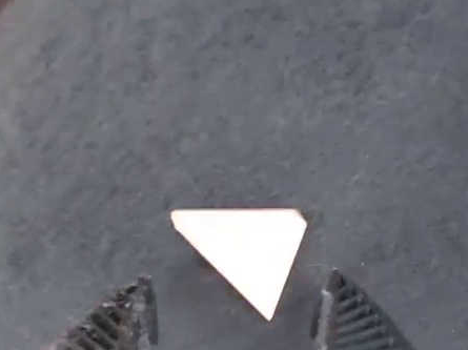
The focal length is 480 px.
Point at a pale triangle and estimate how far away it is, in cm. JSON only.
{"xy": [246, 244], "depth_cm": 13.5}
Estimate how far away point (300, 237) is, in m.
0.136
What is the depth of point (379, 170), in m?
0.128
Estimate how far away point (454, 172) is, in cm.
13.0
